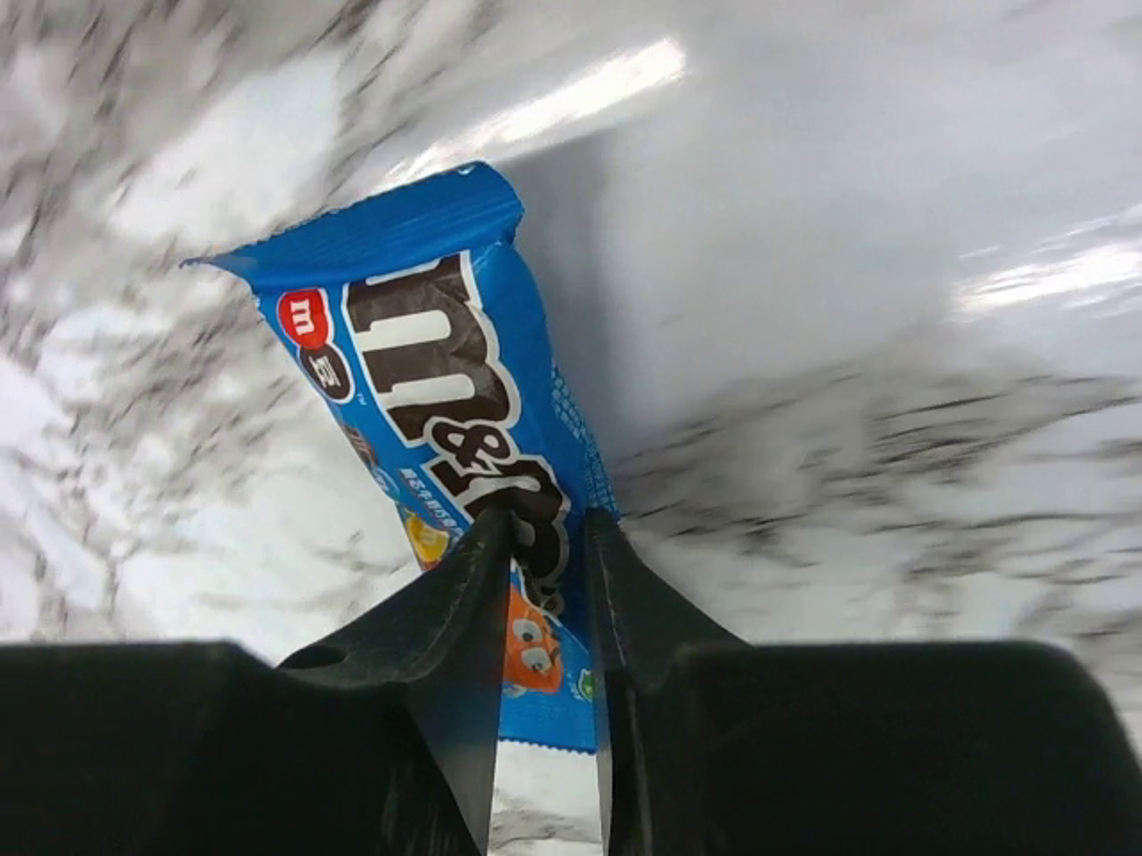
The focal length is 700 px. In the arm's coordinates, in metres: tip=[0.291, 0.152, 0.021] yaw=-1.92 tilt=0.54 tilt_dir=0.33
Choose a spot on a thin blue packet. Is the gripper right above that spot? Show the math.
Thin blue packet: pixel (402, 298)
Where the gripper would land: (547, 524)
Offset right in the picture: about -0.019 m
Offset up in the picture: about 0.050 m
Picture right, in the arm's axes = (cos(yaw), sin(yaw)) = (cos(-1.92), sin(-1.92)) = (-0.342, -0.940)
Picture up, in the arm's axes = (-sin(yaw), cos(yaw)) = (0.940, -0.342)
Move = offset right * picture right + offset up * picture up = -0.019 * (-0.342, -0.940) + 0.050 * (0.940, -0.342) = (0.053, 0.001) m
Target = tip + move = (0.291, 0.152) + (0.053, 0.001) = (0.344, 0.153) m
Length of the move = sqrt(0.053^2 + 0.001^2) = 0.053 m
Lined up (within 0.02 m)? 0.053 >= 0.02, so no
